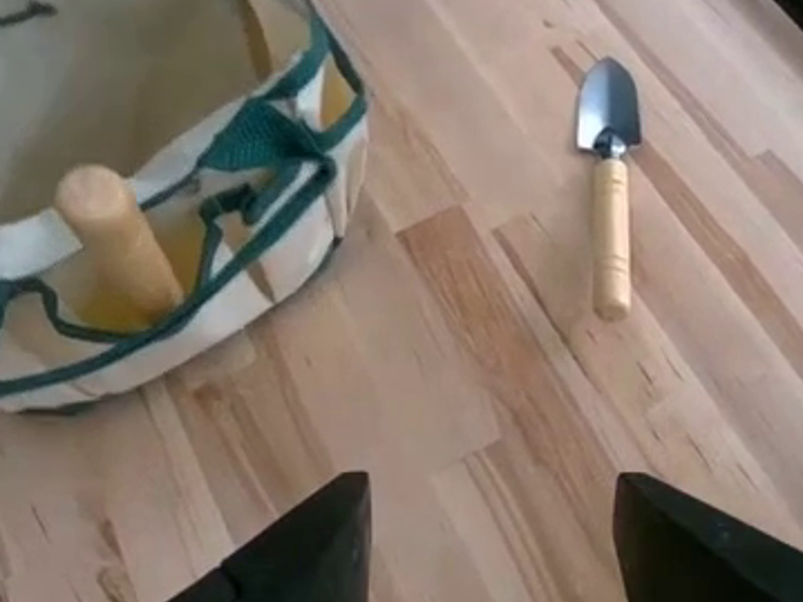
<question>Would a small pan to the left move the wooden handle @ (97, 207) closer to the edge of the picture?</question>
<answer>no</answer>
<question>Imagine wiping the image blank with a sideways stroke beginning at the left border. Does the wooden handle vanish ahead of the centre point?</question>
<answer>yes</answer>
